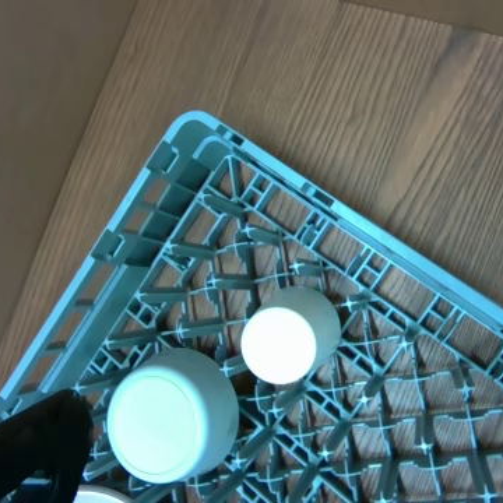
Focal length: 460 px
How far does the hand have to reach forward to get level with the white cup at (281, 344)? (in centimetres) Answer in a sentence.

The forward offset of the white cup at (281, 344) from the gripper's fingertips along the tool axis is 20.1 cm.

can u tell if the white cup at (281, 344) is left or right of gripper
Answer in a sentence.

To center on the white cup at (281, 344), the arm must translate left.

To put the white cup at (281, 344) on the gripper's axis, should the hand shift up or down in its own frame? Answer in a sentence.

For pointing at the white cup at (281, 344), the required vertical shift in the gripper's own frame is down.

